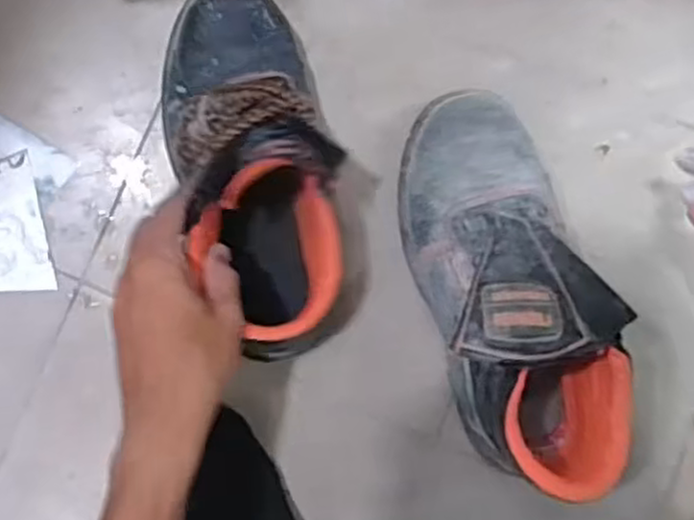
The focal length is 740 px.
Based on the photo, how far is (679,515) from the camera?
24.12 inches

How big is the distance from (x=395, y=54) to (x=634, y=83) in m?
0.18

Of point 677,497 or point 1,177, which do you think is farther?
point 677,497

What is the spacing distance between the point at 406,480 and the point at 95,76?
0.40 m

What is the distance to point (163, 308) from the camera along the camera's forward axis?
0.41 metres

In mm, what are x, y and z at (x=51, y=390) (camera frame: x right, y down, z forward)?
(-233, 102, 573)

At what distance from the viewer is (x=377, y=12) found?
0.58 m

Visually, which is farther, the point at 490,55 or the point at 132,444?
the point at 490,55

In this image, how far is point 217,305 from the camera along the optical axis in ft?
1.41

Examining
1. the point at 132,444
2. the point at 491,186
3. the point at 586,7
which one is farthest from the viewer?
the point at 586,7

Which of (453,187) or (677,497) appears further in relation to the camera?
(677,497)

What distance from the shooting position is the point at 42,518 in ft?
1.90

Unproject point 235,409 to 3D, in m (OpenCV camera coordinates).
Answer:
(-0.088, 0.112, 0.577)

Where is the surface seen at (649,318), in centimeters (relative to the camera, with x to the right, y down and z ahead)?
(22.6, 4.1, 61.2)

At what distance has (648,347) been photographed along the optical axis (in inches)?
24.05

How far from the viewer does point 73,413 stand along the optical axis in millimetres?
580

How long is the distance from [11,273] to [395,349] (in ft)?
1.00

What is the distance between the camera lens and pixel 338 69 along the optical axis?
0.58 meters

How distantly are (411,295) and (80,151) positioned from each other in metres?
0.28

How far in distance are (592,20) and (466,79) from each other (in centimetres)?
10.6

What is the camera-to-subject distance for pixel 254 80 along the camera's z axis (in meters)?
0.50

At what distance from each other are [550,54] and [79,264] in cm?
40.4

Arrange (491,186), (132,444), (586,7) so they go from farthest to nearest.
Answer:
1. (586,7)
2. (491,186)
3. (132,444)
